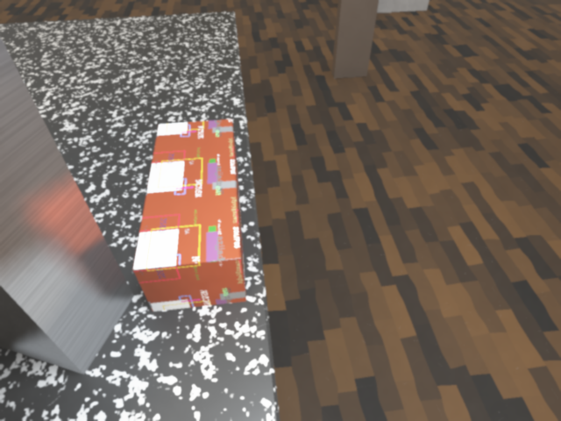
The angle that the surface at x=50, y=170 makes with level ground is 90 deg.
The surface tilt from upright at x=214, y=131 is 90 deg.
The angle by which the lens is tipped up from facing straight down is 44 deg.
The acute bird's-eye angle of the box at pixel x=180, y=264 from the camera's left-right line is 83 deg.
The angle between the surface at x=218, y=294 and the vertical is 0 deg.
